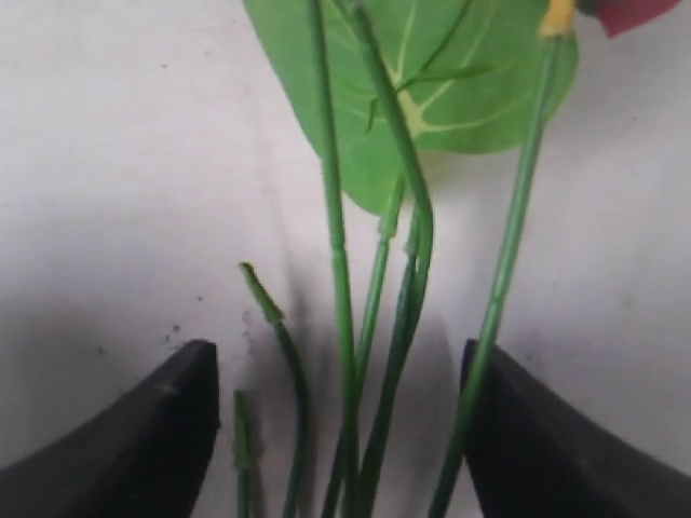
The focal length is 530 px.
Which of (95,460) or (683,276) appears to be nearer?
(95,460)

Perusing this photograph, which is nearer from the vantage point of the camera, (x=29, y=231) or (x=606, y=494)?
(x=606, y=494)

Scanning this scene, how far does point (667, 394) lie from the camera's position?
0.479 ft

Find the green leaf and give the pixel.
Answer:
[432,75]

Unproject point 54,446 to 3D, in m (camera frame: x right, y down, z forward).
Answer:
(-0.041, 0.029, 0.075)

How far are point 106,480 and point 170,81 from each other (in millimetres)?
106

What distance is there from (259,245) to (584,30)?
0.108 meters

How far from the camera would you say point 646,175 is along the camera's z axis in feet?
0.488

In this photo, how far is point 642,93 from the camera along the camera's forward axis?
0.492ft

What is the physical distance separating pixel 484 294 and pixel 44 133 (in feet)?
0.402

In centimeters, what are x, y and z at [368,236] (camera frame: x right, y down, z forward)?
(0.7, 0.0, 14.2)

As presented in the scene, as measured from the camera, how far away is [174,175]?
0.141m

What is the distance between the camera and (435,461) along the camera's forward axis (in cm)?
14.0

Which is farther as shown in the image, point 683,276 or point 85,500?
point 683,276

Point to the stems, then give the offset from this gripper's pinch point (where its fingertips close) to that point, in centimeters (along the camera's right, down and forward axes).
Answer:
(343, 324), offset (0.0, -0.9, 2.0)

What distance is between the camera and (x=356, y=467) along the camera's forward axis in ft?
0.445

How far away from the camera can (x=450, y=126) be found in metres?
0.109

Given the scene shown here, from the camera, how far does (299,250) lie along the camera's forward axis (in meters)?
0.141
